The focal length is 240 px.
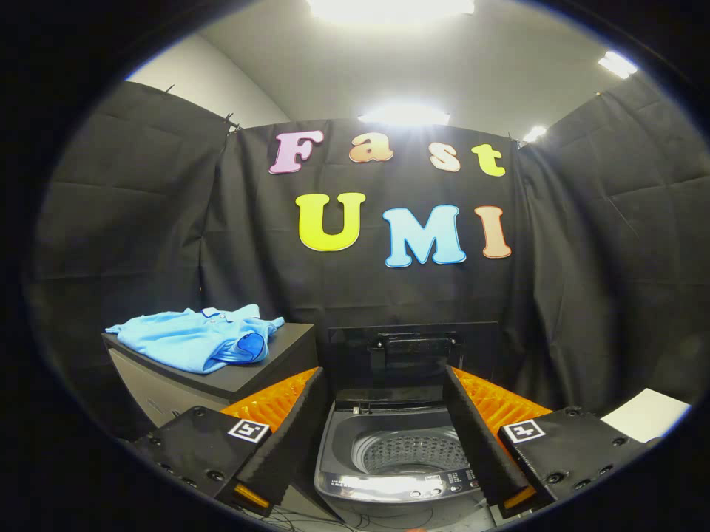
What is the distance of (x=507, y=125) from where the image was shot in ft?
6.678

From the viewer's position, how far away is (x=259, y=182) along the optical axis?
1.134 meters

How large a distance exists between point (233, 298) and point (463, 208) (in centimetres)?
122.1

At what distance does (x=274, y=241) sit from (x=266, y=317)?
0.405 m

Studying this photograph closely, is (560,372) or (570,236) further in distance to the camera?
(570,236)

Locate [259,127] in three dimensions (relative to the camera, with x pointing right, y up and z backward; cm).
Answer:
(-63.2, 97.9, -118.2)

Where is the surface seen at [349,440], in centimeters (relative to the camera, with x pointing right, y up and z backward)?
(-3.3, -45.5, -41.6)

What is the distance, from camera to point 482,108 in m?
1.950

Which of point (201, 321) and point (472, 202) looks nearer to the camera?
point (201, 321)

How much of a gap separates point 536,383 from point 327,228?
51.84 inches

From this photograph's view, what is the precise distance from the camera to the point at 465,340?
45.8 centimetres

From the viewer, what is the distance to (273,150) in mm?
1175

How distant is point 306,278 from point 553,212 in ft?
4.125

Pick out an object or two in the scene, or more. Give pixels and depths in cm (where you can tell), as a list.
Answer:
- dark-topped cabinet [259,373]: 25.7 cm
- grey top-loading washing machine [392,473]
- crumpled light-blue polo shirt [196,338]

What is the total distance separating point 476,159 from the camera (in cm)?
113.9

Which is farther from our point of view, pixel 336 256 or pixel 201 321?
pixel 336 256

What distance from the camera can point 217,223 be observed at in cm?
107.1

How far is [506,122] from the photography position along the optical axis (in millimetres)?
1996
